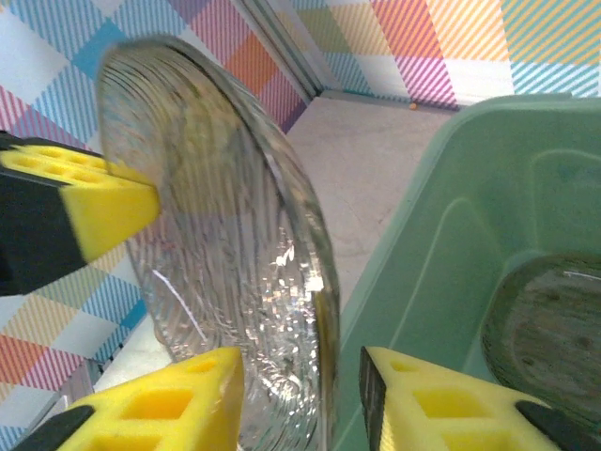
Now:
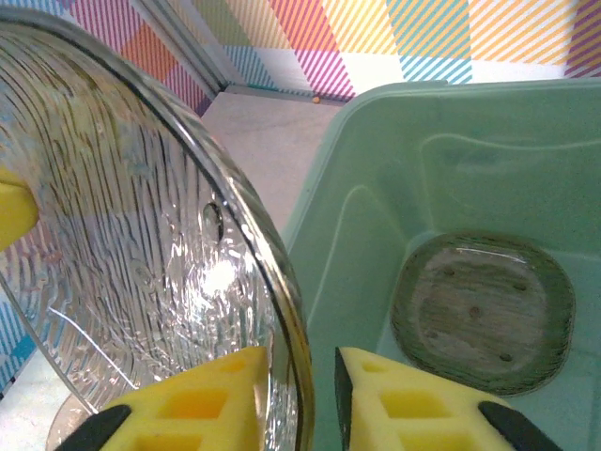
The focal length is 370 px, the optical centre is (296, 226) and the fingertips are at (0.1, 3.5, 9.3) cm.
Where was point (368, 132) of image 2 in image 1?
[476, 144]
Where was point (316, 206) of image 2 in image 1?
[417, 216]
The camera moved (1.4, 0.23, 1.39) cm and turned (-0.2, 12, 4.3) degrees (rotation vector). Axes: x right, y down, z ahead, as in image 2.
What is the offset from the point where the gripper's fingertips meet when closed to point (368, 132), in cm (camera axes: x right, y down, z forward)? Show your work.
Match in image 1: (476, 144)
Lens distortion: small, but the shift is too small to rely on once the turn is undone
Depth by eye ≈ 28.1 cm
Right of the camera = (x - centre x) × depth / focal length = (368 - 296) × 28.1 / 370 = 5.5 cm
Down from the camera = (y - centre y) × depth / focal length = (132 - 226) × 28.1 / 370 = -7.1 cm
Offset = (right, down, depth) - fingertips = (5.5, -7.1, 28.1) - (0.1, 3.5, 9.3) = (5.4, -10.6, 18.8) cm
Would closing now pinch that exact spot? no
